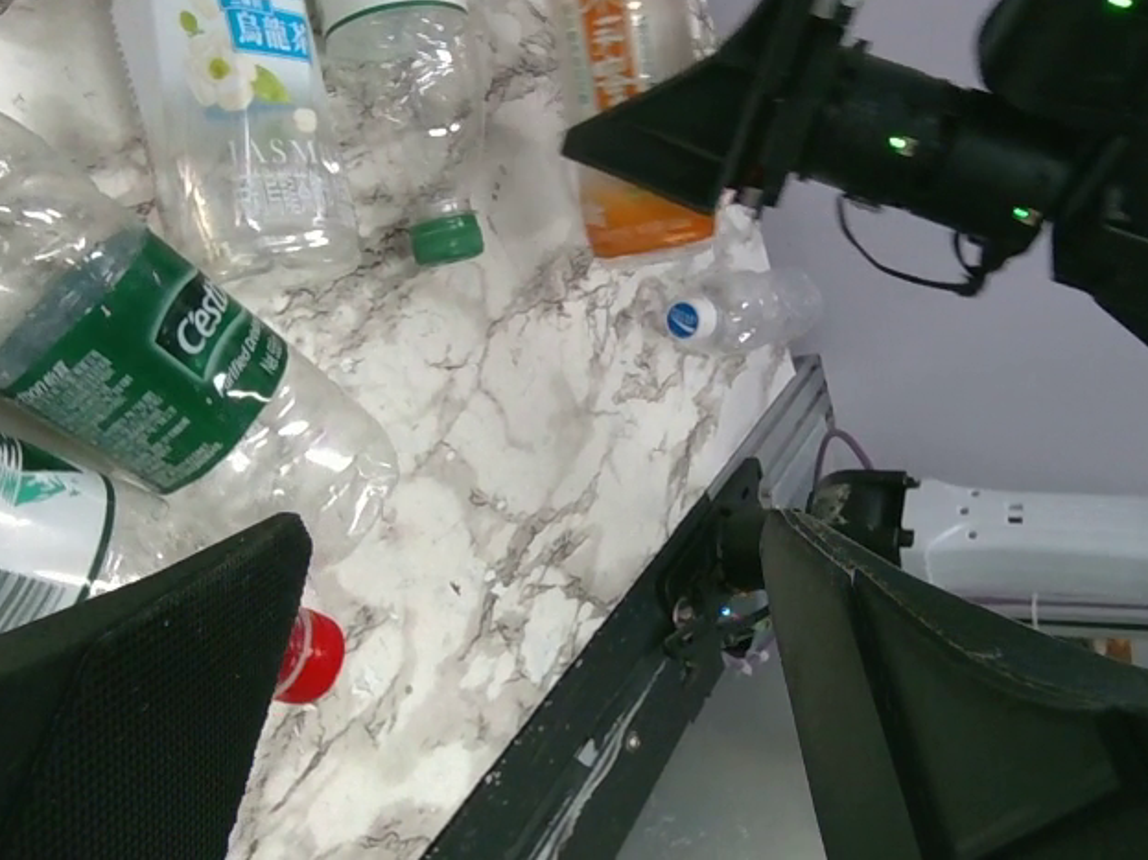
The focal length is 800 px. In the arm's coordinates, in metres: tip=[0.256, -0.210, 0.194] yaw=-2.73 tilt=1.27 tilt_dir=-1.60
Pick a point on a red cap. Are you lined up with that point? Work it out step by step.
Red cap: at (317, 647)
Where the gripper would land if it went straight down: (82, 543)
Offset right in the picture ≈ 0.059 m
Offset up in the picture ≈ -0.035 m
Picture right, in the arm's axes = (cos(yaw), sin(yaw)) = (cos(-2.73), sin(-2.73)) = (-0.916, -0.400)
Picture up, in the arm's axes = (-sin(yaw), cos(yaw)) = (0.400, -0.916)
Move = offset right · picture right + offset up · picture up = 0.059 · (-0.916, -0.400) + (-0.035) · (0.400, -0.916) = (-0.068, 0.008) m
Goal = tip + move = (0.256, -0.210) + (-0.068, 0.008) = (0.188, -0.202) m
Distance to move = √((-0.068)² + 0.008²) = 0.068 m
Lined up (within 0.02 m)? 0.068 ≥ 0.02, so no
